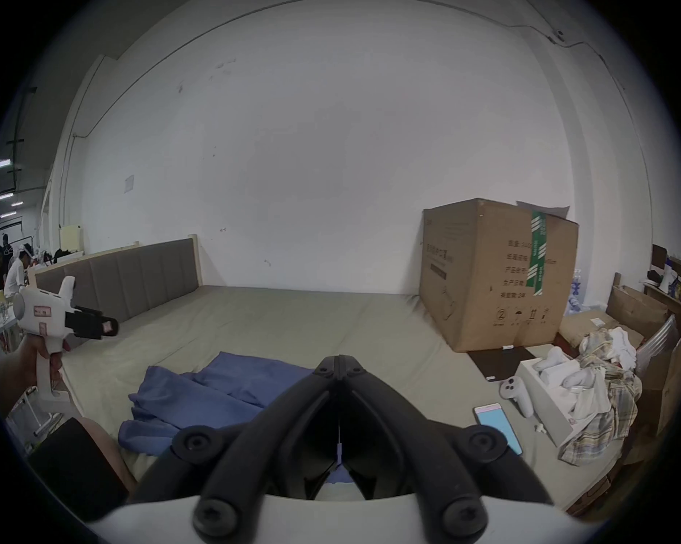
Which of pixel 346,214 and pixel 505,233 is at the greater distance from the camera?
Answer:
pixel 346,214
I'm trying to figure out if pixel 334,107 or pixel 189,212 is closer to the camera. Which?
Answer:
pixel 334,107
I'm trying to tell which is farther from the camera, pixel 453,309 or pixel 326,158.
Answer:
pixel 326,158
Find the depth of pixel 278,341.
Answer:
669 mm
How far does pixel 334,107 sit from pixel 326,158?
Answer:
353 mm
